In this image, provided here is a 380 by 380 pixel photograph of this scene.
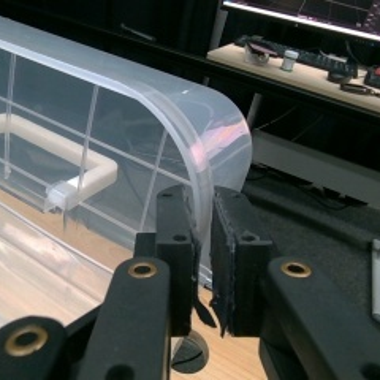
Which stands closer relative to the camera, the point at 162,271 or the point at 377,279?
the point at 162,271

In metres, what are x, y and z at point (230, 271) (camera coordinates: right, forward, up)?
(0.009, 0.083, -0.019)

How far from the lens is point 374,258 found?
5.109 ft

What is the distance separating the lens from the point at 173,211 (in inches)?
3.81

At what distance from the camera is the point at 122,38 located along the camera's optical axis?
1112 millimetres

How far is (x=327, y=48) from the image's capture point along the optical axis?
137.0cm

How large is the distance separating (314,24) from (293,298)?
1.46m

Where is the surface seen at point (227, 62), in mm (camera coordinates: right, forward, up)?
(107, 1011, 372)

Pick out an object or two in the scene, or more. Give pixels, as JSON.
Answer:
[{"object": "handle", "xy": [60, 146]}]

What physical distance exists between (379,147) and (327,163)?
39.3 cm

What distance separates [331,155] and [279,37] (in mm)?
549

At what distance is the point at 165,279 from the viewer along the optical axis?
0.07m

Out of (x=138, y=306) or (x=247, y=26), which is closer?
(x=138, y=306)

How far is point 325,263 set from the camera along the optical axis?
1.51m

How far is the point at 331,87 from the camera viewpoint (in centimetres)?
101.1

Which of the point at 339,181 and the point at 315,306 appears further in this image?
the point at 339,181

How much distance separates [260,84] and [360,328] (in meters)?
0.95

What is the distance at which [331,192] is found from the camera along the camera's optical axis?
1.94 metres
